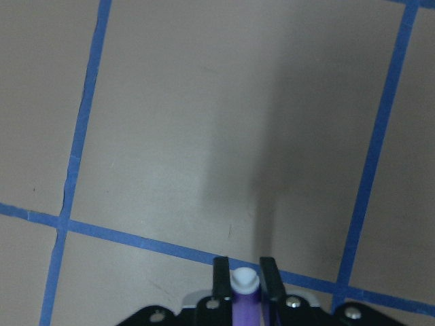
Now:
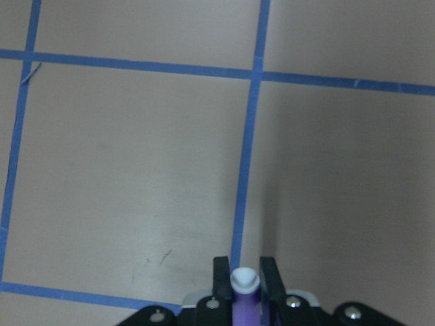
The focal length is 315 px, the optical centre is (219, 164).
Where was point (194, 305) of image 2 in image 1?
on the gripper
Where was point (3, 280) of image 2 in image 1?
[71, 217]
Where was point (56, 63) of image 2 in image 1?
out of view
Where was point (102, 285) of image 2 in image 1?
[190, 236]
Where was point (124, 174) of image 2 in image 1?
[229, 107]
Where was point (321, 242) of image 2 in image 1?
out of view
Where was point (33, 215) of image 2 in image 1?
[112, 145]
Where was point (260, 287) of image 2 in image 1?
on the gripper
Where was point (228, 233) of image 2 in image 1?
[350, 192]
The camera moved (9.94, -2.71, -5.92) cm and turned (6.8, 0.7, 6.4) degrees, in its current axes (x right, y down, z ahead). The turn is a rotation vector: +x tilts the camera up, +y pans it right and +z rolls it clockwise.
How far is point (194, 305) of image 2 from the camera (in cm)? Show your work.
Match in image 1: it moves with the camera, so can't triangulate
Estimated depth ~ 11.3 cm
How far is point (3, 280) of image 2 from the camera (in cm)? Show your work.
Match in image 1: (71, 217)
Lens distortion: small
Corrected for the turn = (71, 217) rotated by (-6.8, -0.7, -6.4) degrees = (71, 274)
Shift in x = 71 - 3 = 68 px
Pixels from centre = 71 - 219 = -148 px
Depth = (focal length * move right - pixels from centre * move ahead) / shift = (315 * 9.94 - (-148) * (-5.92)) / 68 = (3131.1 - 876.16) / 68 = 2254.94 / 68 = 33.2 cm
